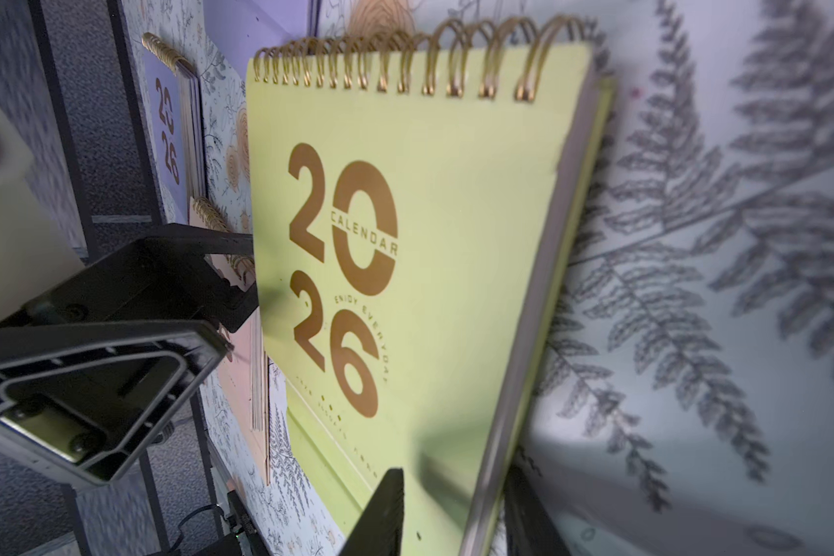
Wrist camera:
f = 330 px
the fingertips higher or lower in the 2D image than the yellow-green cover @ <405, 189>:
Lower.
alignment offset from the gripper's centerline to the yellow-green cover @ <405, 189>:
0.01 metres left, 0.07 metres up.
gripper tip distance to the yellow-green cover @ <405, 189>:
0.08 metres.
